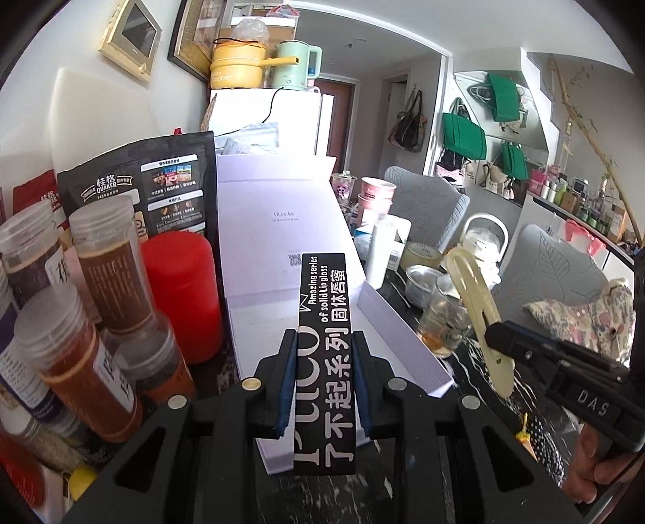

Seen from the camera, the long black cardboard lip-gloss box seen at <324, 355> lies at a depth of 10.5 centimeters.
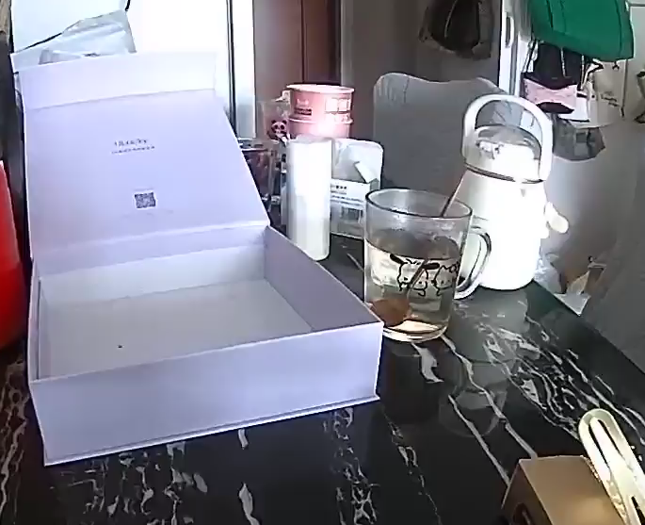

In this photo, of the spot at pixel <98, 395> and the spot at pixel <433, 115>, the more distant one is the spot at pixel <433, 115>.
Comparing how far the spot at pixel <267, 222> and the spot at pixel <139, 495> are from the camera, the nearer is the spot at pixel <139, 495>.
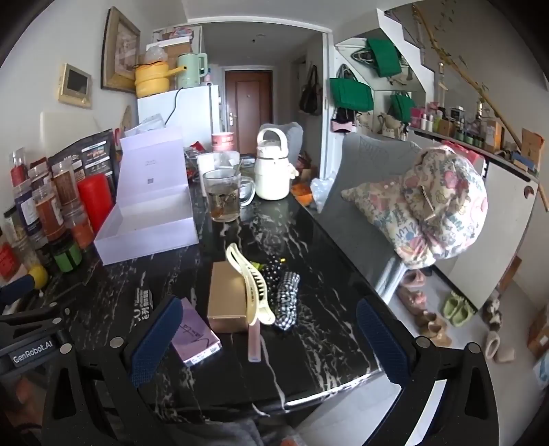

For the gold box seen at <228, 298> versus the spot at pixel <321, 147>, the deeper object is the spot at pixel <321, 147>.
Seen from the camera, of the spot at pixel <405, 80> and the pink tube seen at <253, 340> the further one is the spot at pixel <405, 80>.
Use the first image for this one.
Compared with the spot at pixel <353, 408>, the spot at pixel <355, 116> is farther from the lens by 312.8 centimeters.
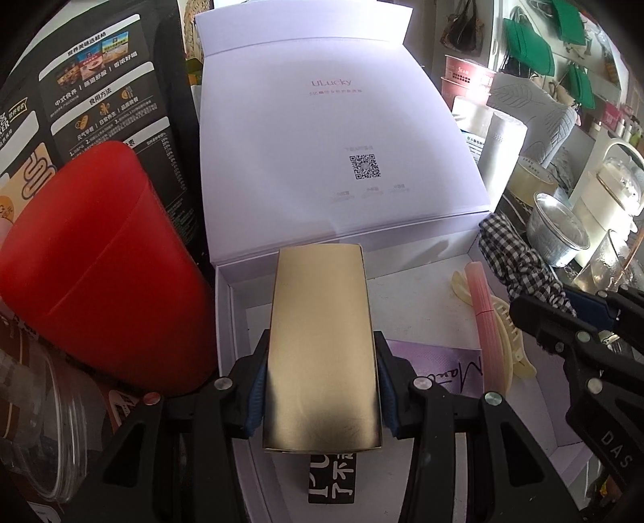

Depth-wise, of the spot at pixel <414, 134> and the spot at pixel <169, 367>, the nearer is the spot at pixel <169, 367>.
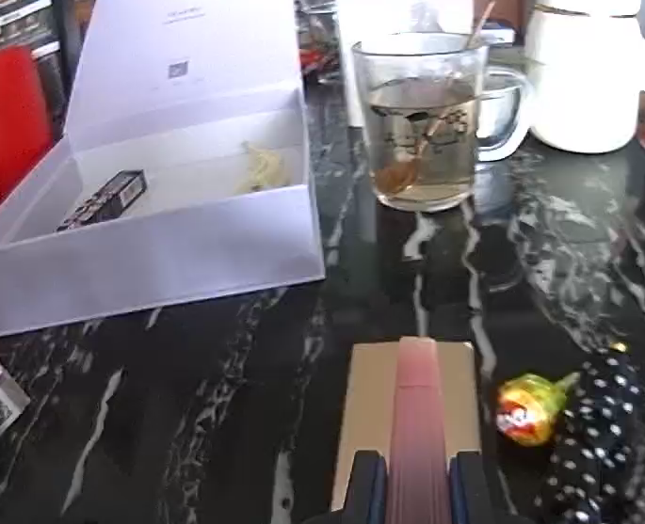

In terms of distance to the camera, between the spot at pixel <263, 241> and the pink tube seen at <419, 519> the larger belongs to the spot at pixel <263, 241>.
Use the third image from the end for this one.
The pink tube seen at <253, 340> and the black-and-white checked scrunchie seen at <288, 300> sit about 6.5 centimeters from each other.
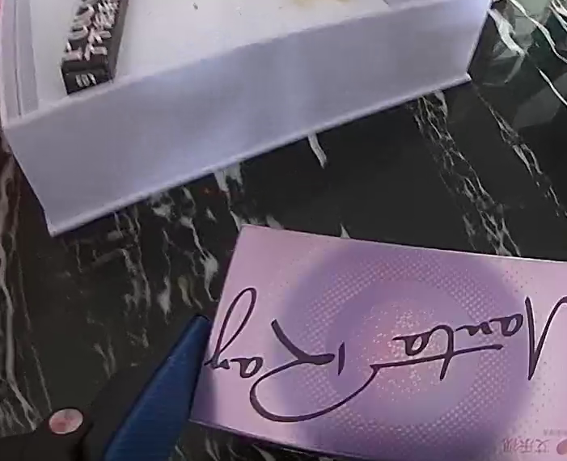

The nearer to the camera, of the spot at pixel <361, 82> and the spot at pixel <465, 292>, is the spot at pixel <465, 292>.
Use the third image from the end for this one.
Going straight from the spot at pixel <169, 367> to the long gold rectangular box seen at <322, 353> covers 9.0 centimeters.
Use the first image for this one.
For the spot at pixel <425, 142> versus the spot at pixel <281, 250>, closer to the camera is the spot at pixel <281, 250>.
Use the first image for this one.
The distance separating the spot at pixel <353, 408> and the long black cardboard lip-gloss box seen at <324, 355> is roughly 2.7 centimeters.
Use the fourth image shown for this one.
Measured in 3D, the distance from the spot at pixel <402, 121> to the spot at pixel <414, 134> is 1.5 centimeters.
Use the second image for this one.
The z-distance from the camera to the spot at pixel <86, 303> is 49.6 centimeters.
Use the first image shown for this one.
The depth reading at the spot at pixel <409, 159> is 204.6 centimeters.
